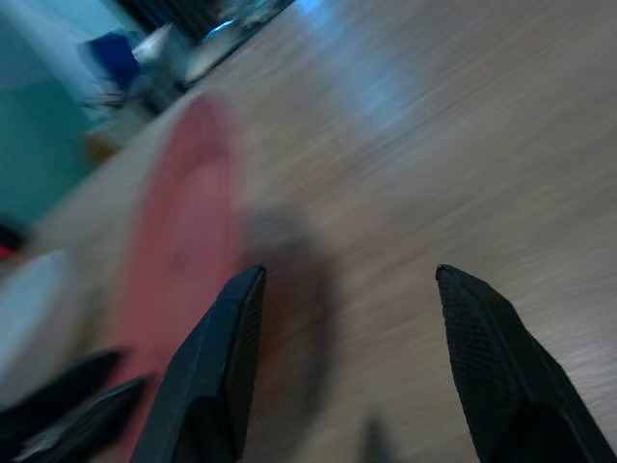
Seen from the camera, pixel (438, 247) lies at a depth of one hundred seventy-five millimetres.
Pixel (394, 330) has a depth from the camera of one hundred sixty-five millimetres.
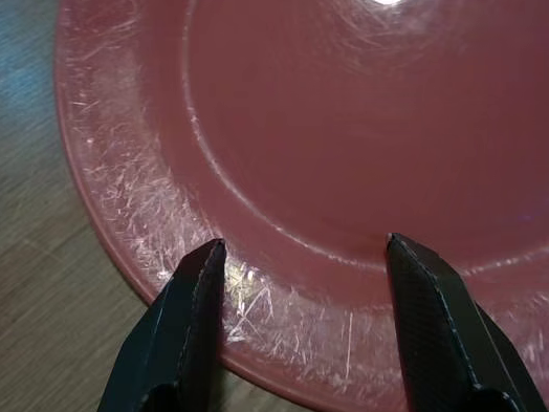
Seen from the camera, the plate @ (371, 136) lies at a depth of one hundred nineteen millimetres.
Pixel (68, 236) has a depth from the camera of one hundred thirty millimetres.
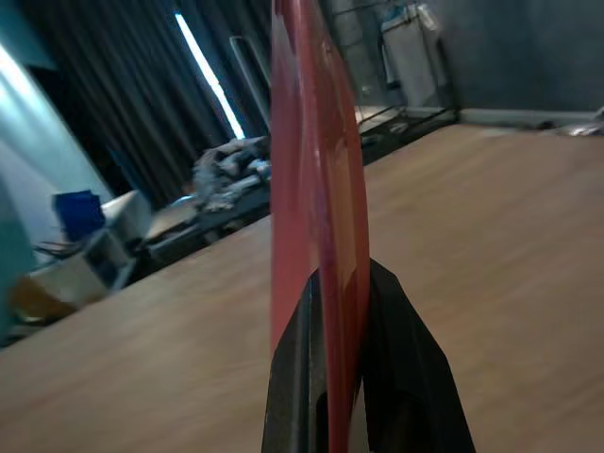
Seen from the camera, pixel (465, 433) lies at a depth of sixty-three millimetres.
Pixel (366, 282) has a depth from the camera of eighty-three millimetres.
